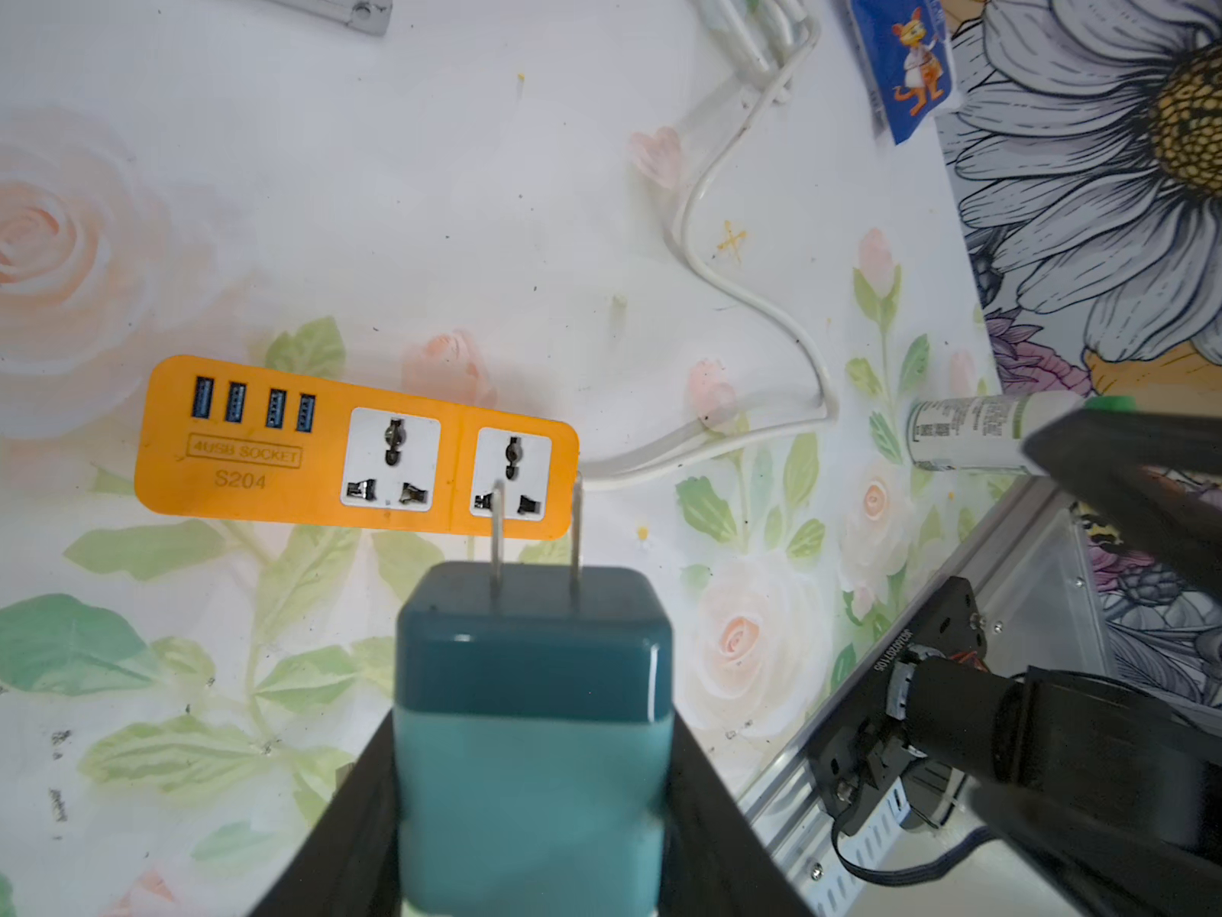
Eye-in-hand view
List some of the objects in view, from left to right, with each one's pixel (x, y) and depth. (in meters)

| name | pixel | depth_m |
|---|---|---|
| orange power strip | [219, 439] | 0.173 |
| white power plug | [392, 459] | 0.197 |
| white power plug | [522, 461] | 0.220 |
| blue snack packet | [903, 43] | 0.351 |

